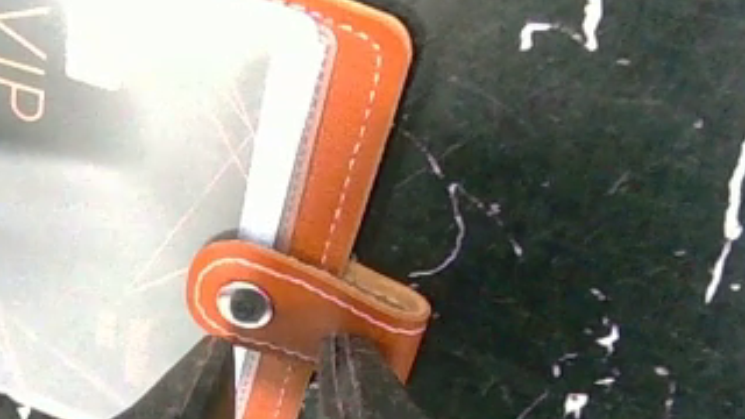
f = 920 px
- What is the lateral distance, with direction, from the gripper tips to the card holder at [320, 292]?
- right 0.3 inches
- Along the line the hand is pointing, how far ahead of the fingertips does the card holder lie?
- 0.2 inches
